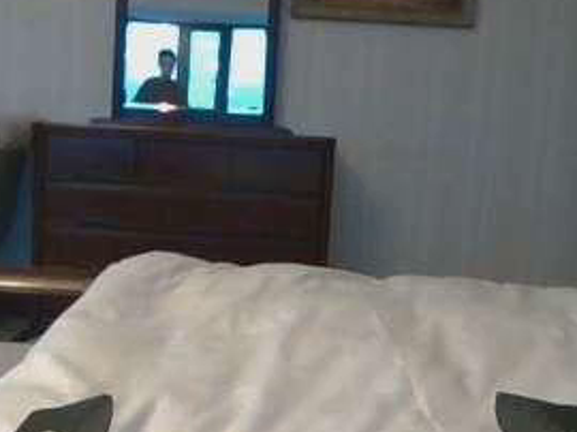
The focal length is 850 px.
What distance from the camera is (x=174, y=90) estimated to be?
3.633 m

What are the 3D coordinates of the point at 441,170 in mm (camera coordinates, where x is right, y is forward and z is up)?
(674, 3763, 203)

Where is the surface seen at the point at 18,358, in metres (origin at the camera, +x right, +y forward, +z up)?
(-0.512, 1.578, -0.269)

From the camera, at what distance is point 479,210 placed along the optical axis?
379.0cm

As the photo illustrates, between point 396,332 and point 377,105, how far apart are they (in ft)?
8.469

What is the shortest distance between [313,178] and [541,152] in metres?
1.171

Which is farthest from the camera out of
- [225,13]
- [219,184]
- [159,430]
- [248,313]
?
[225,13]

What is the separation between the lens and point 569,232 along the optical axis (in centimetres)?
382.0

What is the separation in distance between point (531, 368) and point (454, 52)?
2.779 meters

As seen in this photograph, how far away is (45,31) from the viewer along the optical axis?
3595mm

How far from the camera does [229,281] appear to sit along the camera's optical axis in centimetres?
153.2

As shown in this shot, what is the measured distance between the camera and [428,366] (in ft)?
3.501

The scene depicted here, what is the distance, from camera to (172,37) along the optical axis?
11.838 feet

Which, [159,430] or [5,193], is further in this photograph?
[5,193]

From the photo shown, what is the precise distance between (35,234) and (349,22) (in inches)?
63.00

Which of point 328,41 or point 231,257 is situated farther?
point 328,41

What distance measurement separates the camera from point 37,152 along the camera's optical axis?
3.160 m

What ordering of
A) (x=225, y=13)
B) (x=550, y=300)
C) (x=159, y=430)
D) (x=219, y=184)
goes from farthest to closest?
(x=225, y=13) > (x=219, y=184) > (x=550, y=300) > (x=159, y=430)

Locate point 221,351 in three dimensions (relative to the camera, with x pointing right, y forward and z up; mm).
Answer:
(-88, 1093, -176)

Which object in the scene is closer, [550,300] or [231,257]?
[550,300]

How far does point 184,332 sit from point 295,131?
2.555 meters

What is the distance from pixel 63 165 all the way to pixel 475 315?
84.97 inches

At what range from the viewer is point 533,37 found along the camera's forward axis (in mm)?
3726
